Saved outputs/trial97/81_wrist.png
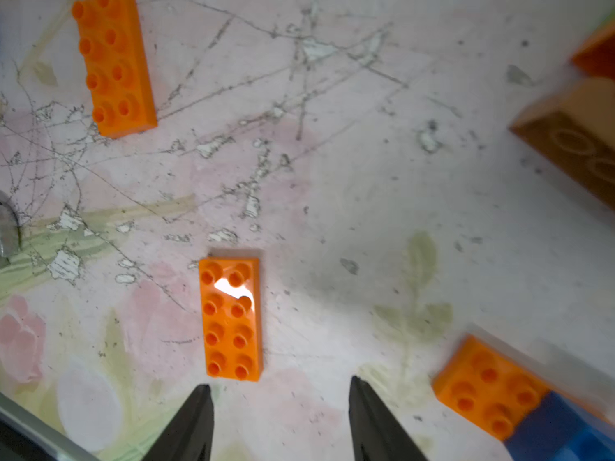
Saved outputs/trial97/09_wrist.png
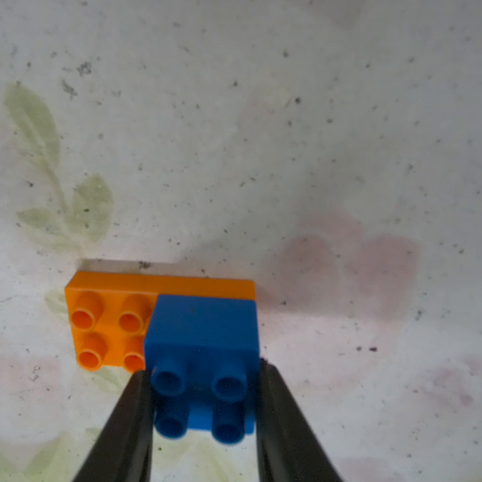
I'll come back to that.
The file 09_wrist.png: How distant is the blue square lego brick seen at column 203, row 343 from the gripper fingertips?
Approximately 1.8cm.
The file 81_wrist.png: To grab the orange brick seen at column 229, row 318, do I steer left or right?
Left.
